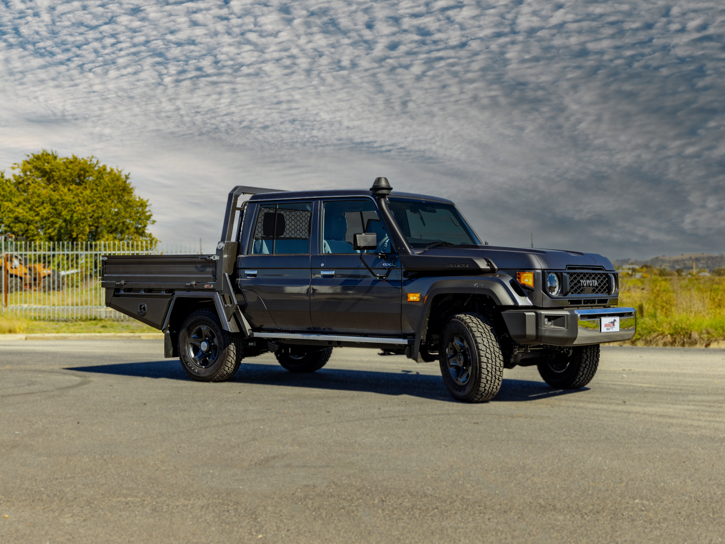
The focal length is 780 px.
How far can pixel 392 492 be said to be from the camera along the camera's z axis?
475 centimetres

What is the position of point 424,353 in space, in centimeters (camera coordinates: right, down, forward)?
(68, 88, 852)

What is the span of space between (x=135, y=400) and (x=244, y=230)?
2.52m

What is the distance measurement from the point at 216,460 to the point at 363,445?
3.83 ft

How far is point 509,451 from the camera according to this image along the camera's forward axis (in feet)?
19.2

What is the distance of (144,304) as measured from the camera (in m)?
10.3

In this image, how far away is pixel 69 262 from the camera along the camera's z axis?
96.8ft

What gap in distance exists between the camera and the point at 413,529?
4078mm

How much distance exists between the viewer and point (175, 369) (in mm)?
11266

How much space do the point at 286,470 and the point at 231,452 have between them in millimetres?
712

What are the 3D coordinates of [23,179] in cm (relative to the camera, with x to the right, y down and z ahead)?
(-2168, -595, 4994)

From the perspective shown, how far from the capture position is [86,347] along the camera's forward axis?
15601mm

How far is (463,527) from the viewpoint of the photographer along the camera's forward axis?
4.10 metres

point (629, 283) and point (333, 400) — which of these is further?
point (629, 283)

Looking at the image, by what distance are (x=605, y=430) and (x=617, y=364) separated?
538 cm

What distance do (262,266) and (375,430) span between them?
11.0 ft

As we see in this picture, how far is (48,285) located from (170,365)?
745 inches

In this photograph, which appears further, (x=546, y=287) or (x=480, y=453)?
(x=546, y=287)

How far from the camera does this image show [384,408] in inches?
304

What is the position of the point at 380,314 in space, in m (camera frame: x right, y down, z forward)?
(0.20, 0.45, 8.48)

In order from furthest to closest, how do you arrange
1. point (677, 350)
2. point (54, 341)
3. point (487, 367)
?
point (54, 341) → point (677, 350) → point (487, 367)

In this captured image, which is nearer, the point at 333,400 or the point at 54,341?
the point at 333,400

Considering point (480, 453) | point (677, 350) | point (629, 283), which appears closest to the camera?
point (480, 453)
